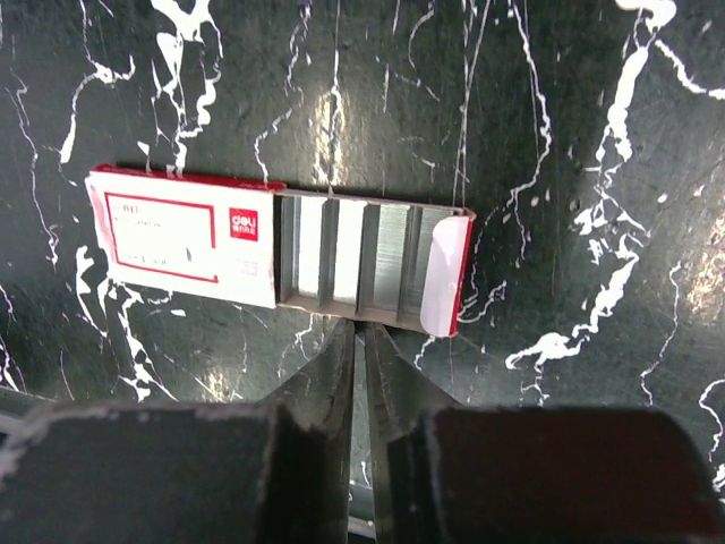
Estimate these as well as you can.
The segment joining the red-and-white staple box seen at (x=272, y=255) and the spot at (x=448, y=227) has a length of two inches.
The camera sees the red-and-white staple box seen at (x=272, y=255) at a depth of five inches.
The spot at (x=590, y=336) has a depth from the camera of five inches.
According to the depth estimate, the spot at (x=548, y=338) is five inches from the camera.
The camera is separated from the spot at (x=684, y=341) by five inches.
